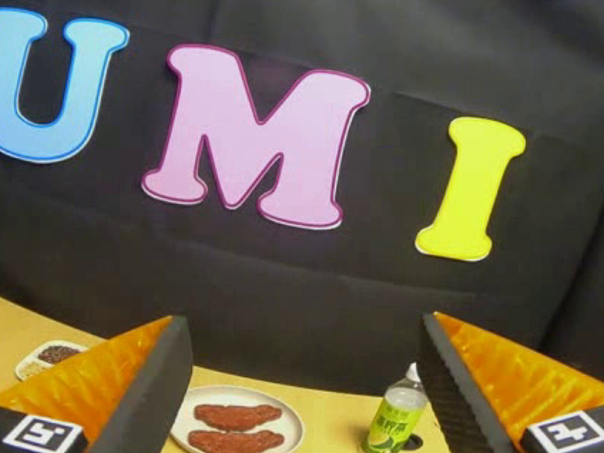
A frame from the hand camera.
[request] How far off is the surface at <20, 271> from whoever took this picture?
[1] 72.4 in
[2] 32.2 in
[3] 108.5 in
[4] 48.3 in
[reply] [2] 32.2 in
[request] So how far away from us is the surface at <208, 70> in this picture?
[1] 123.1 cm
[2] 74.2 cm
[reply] [2] 74.2 cm
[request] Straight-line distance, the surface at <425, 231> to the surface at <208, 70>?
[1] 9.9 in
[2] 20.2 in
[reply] [2] 20.2 in
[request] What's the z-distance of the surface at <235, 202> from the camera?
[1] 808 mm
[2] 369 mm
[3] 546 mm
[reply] [1] 808 mm
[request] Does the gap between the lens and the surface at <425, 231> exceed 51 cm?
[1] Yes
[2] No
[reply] [1] Yes
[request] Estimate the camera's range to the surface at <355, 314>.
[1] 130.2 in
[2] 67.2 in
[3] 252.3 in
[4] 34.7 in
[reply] [4] 34.7 in
